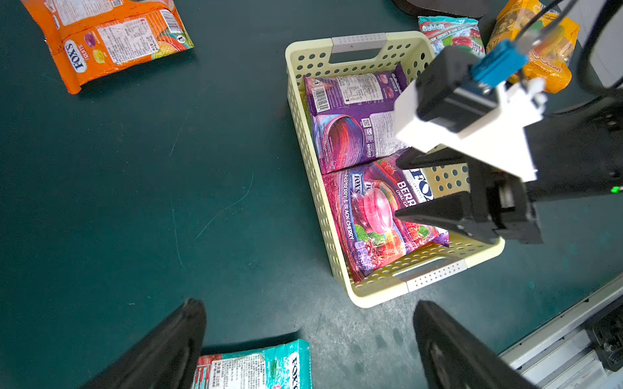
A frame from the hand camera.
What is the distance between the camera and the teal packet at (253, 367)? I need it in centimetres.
25.5 centimetres
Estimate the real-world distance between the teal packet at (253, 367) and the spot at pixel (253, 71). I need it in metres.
0.368 metres
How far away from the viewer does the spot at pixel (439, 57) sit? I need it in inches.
4.3 inches
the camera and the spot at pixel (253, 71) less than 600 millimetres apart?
Yes
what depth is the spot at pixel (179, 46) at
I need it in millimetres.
305 millimetres
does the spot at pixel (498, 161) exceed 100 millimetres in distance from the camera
Yes
